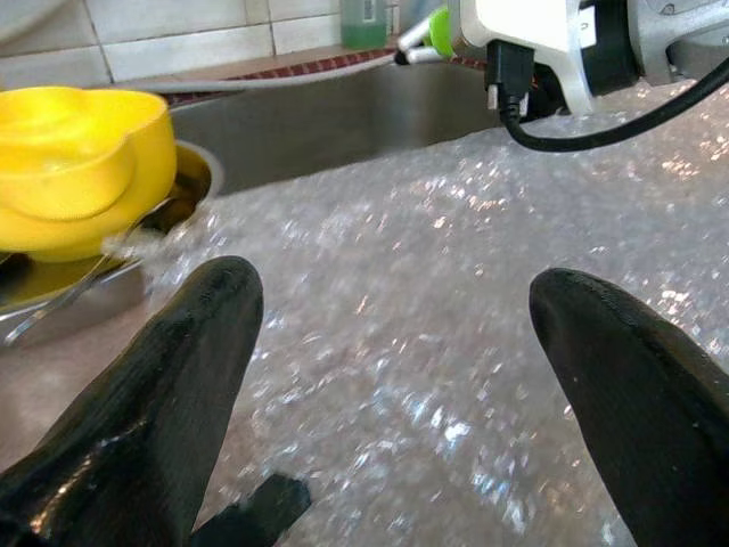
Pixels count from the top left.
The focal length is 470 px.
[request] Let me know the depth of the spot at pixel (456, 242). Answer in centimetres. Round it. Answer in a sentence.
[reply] In this image, the depth of the spot at pixel (456, 242) is roughly 16 cm.
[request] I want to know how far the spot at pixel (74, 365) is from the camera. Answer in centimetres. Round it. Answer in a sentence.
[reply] The spot at pixel (74, 365) is at a depth of 15 cm.
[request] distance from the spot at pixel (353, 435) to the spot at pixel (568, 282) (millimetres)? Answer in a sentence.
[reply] The segment joining the spot at pixel (353, 435) and the spot at pixel (568, 282) has a length of 63 mm.
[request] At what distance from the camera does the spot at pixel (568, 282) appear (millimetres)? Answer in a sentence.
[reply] Along the camera's viewing axis, the spot at pixel (568, 282) is 95 mm out.
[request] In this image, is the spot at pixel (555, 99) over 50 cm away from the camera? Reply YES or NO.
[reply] NO
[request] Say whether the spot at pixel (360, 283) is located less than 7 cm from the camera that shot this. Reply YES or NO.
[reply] NO
